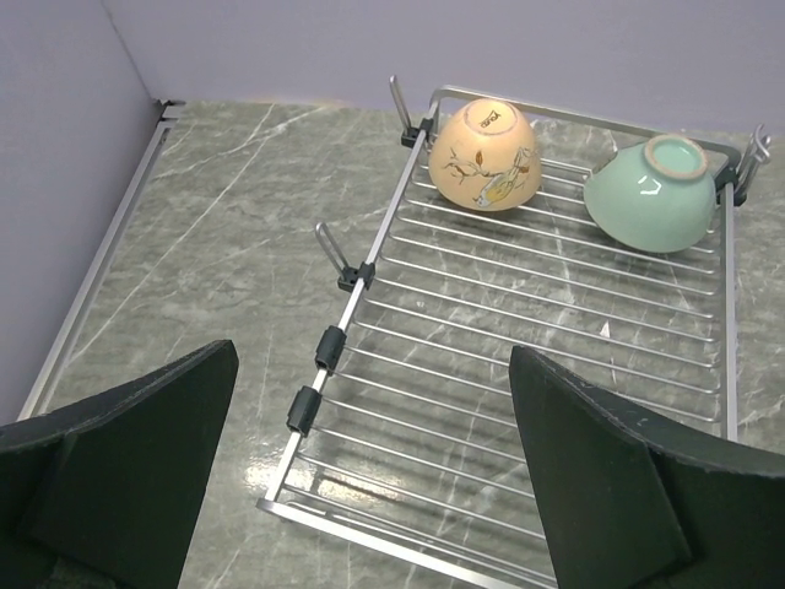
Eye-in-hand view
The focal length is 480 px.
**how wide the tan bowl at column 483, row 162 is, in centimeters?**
10.1

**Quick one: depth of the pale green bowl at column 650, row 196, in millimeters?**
413

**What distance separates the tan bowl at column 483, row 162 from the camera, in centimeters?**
43.2

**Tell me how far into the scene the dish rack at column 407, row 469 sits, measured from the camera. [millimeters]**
394

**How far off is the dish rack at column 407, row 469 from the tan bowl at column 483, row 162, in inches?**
10.8

